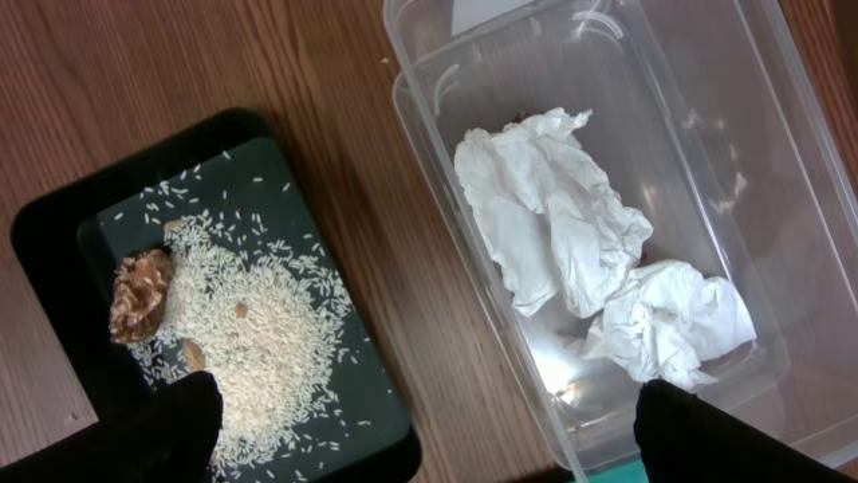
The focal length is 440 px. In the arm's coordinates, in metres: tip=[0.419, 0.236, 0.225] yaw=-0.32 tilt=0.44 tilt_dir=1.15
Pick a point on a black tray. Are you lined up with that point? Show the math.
Black tray: pixel (73, 242)
Spot straight below the gripper: (415, 281)
Gap right in the image ≈ -0.249 m
Gap up in the image ≈ 0.028 m
Image right, in the arm's axes = (cos(yaw), sin(yaw)) = (cos(-0.32), sin(-0.32)) = (0.949, -0.315)
Image up, in the arm's axes = (-sin(yaw), cos(yaw)) = (0.315, 0.949)
Move = gap right × image right + gap up × image up = -0.249 × (0.949, -0.315) + 0.028 × (0.315, 0.949) = (-0.227, 0.105) m
Target = tip + move = (0.419, 0.236) + (-0.227, 0.105) = (0.192, 0.341) m
Distance to move = √((-0.227)² + 0.105²) = 0.250 m
Lined up (within 0.02 m)? 0.250 ≥ 0.02, so no
